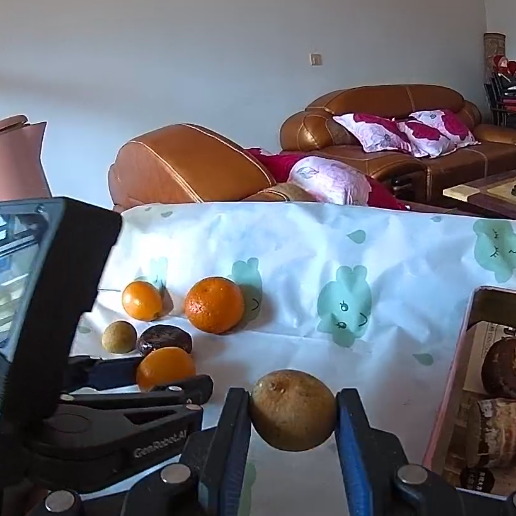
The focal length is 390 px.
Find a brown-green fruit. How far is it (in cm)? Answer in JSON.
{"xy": [293, 409], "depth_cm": 11.0}
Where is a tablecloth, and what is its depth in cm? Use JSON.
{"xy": [385, 270], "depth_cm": 27.7}
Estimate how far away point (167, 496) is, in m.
0.070
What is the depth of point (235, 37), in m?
2.121
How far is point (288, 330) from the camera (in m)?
0.294
